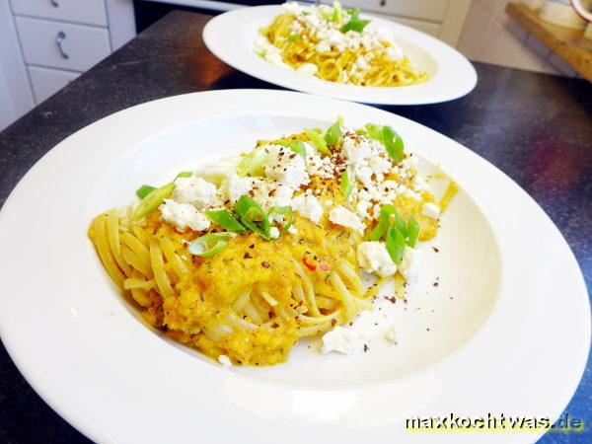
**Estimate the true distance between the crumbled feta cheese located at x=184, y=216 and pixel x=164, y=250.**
approx. 2.1cm

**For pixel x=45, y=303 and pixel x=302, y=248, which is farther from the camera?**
pixel x=302, y=248

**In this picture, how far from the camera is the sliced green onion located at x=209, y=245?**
approx. 34.9cm

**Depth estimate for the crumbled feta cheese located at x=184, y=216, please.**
approx. 35.6cm

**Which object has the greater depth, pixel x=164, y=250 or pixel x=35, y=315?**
pixel x=164, y=250

